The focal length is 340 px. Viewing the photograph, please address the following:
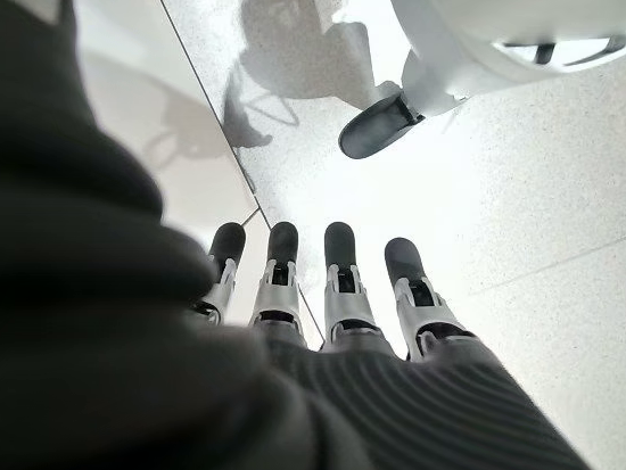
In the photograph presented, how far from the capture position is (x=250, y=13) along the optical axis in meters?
0.51

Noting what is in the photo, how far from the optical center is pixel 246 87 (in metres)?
0.54

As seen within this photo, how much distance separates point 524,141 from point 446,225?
0.17m

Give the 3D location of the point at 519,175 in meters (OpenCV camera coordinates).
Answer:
(0.331, -0.096, 0.581)

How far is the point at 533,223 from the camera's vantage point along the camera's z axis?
0.60 metres

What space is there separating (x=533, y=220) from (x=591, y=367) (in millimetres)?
296

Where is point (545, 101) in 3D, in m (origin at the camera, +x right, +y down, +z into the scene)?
(0.356, -0.206, 0.554)

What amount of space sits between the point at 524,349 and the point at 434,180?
34.8 centimetres

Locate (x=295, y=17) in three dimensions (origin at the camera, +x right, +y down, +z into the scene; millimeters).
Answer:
(-28, -338, 517)

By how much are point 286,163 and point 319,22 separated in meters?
0.22

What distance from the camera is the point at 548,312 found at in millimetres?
631

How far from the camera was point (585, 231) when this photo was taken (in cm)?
59.9

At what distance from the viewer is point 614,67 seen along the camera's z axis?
0.54 m

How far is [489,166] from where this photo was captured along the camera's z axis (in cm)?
57.8

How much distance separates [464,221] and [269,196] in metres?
0.33

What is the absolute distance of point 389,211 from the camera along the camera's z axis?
0.59 meters

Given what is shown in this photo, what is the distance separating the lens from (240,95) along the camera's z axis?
0.54m

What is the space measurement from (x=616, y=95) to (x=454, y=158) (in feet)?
0.81
